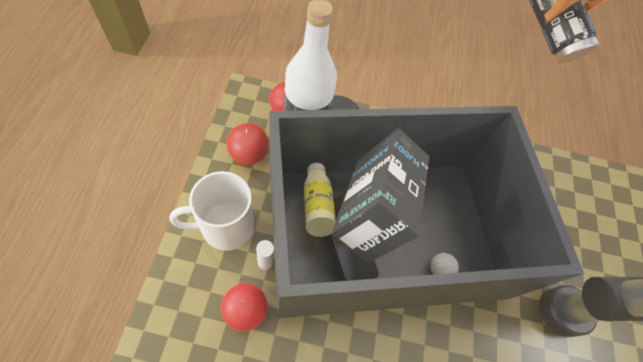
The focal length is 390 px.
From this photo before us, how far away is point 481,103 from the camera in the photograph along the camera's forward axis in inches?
71.04

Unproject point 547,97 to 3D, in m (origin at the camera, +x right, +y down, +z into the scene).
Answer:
(1.059, -0.390, 1.865)

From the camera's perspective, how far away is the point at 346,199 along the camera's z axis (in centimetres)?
55.1

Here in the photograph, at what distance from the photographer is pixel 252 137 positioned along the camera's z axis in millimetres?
654

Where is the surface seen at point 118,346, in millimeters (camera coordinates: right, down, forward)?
(-290, 237, 547)

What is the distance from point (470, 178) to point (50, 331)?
1292 millimetres

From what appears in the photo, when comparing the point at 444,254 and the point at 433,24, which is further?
the point at 433,24

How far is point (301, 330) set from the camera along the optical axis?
0.586 m

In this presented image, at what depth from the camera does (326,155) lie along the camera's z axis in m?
0.662

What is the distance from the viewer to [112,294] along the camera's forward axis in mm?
1250

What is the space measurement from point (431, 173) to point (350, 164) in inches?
6.32

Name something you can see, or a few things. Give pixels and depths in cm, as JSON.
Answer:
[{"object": "bottle", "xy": [312, 64], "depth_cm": 53.0}, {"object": "box", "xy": [384, 198], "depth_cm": 46.5}, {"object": "ball", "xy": [444, 264], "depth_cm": 61.5}]

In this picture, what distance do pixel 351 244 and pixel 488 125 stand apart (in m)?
0.307

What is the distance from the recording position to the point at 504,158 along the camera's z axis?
0.627m

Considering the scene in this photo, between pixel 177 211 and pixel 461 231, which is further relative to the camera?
pixel 461 231

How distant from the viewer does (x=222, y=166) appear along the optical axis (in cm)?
69.7

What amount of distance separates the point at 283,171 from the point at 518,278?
0.398 m
